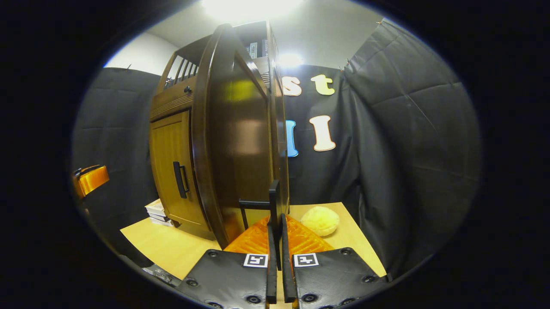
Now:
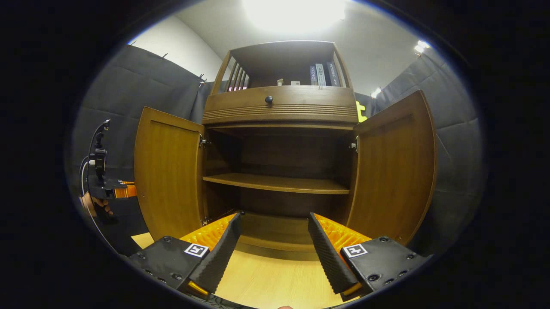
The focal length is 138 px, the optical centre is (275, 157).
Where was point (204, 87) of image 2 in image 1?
[168, 85]
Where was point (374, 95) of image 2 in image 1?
[342, 67]
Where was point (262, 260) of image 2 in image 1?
[215, 243]
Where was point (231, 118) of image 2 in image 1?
[165, 112]
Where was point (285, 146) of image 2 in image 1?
hidden
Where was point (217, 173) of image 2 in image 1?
hidden
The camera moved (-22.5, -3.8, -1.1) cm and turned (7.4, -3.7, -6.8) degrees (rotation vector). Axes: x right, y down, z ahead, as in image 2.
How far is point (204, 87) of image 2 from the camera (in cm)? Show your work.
In image 1: (168, 85)
Lens distortion: too large to triangulate
Estimated depth: about 111.0 cm
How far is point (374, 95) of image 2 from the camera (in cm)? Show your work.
In image 1: (342, 67)
Lens distortion: too large to triangulate
Estimated depth: about 111.3 cm
